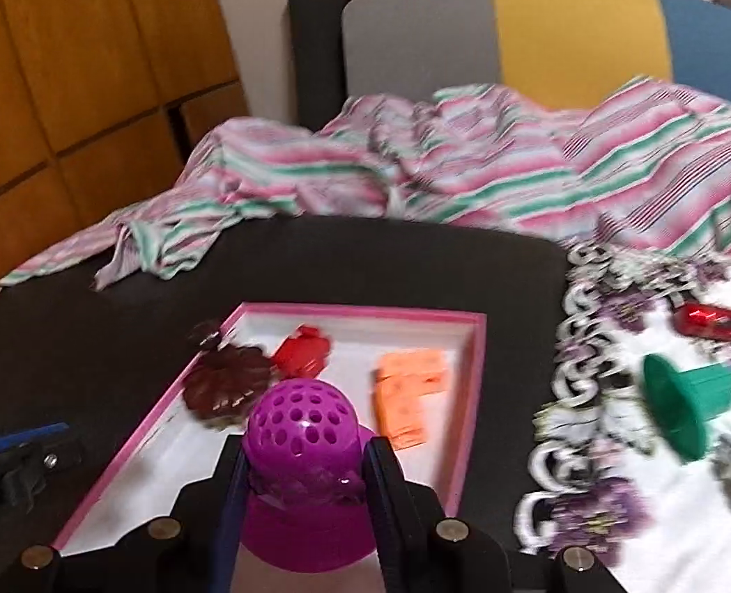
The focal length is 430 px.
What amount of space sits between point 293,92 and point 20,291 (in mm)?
1073

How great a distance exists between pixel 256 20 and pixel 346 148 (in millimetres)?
965

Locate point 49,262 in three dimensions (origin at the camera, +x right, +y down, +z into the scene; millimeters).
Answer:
(-555, -74, 608)

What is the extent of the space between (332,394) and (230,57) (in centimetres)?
149.4

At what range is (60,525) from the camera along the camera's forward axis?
0.202 meters

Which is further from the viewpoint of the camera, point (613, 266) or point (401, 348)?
point (613, 266)

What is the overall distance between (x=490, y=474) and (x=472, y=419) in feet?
0.124

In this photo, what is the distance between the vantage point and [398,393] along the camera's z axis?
239mm

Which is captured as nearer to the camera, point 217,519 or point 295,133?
point 217,519

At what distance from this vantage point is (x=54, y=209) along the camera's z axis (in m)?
0.768

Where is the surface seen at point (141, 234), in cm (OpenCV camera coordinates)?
(-27.6, -8.3, 47.8)

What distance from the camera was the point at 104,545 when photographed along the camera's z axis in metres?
0.188

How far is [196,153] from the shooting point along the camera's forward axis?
0.703m

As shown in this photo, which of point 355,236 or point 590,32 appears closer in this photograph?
point 355,236

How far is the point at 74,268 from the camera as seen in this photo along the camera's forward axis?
57.0cm

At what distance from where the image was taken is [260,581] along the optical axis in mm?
170

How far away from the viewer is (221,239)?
530 mm

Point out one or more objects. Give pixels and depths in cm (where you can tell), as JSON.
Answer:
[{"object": "patterned cloth", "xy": [657, 579]}, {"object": "pink-rimmed tray", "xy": [469, 392], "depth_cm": 22.2}, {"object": "orange block", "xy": [406, 398], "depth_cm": 23.5}, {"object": "purple perforated toy", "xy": [301, 441], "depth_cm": 9.8}]
